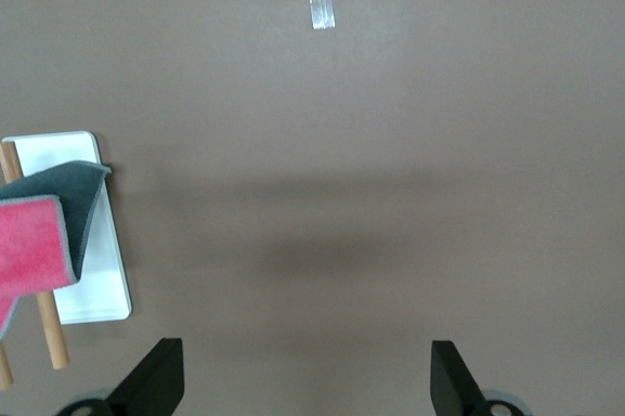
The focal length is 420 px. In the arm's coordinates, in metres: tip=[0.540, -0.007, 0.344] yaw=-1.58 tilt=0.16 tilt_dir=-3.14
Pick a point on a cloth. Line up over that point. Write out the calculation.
Cloth: pixel (27, 249)
Where the gripper would land: (326, 169)
Gap right in the picture ~ -0.283 m
Gap up in the picture ~ -0.047 m
Picture right, in the arm's axes = (cos(yaw), sin(yaw)) = (cos(-1.58), sin(-1.58)) = (-0.009, -1.000)
Picture up, in the arm's axes = (-sin(yaw), cos(yaw)) = (1.000, -0.009)
Move = gap right * picture right + gap up * picture up = -0.283 * (-0.009, -1.000) + (-0.047) * (1.000, -0.009) = (-0.044, 0.283) m
Goal = tip + move = (0.540, -0.007) + (-0.044, 0.283) = (0.496, 0.276) m
Length of the move = sqrt((-0.044)**2 + 0.283**2) = 0.286 m
Lined up to begin with (within 0.02 m)? 0.286 >= 0.02, so no
